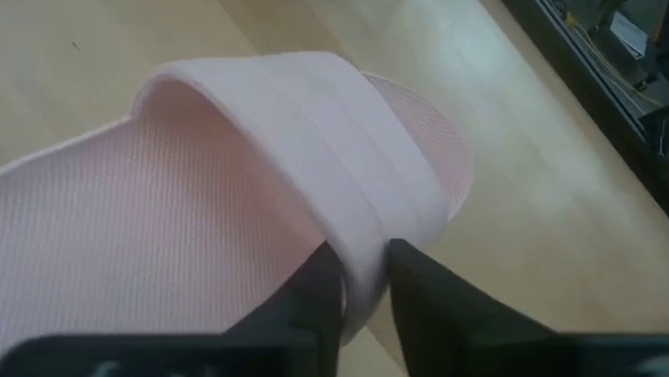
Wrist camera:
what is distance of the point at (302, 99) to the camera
The camera is 4.6 in from the point at (302, 99).
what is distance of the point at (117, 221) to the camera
The camera is 4.9 in from the point at (117, 221).
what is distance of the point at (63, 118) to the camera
The camera is 5.4 in from the point at (63, 118).
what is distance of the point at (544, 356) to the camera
The camera is 1.7 in from the point at (544, 356).
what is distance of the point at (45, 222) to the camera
The camera is 4.6 in from the point at (45, 222).
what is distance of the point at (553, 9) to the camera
The camera is 12.4 in from the point at (553, 9).
